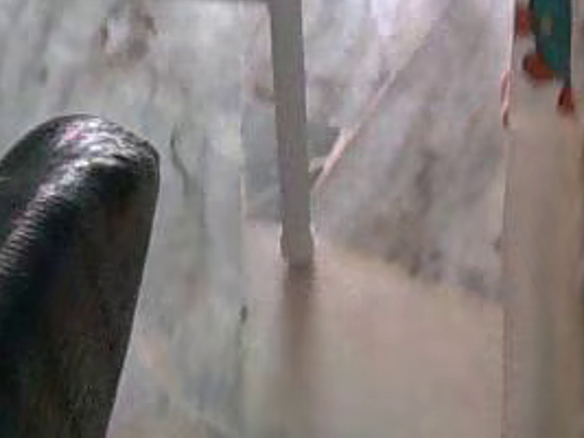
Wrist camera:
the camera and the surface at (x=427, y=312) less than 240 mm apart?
nope
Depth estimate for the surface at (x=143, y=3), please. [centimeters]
approximately 85.9 cm
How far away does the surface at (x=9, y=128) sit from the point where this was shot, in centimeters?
approximately 81.2 cm
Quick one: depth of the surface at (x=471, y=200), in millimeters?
approximately 627 mm
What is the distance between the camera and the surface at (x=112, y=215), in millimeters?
approximately 90 mm
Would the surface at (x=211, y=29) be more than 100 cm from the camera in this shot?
nope
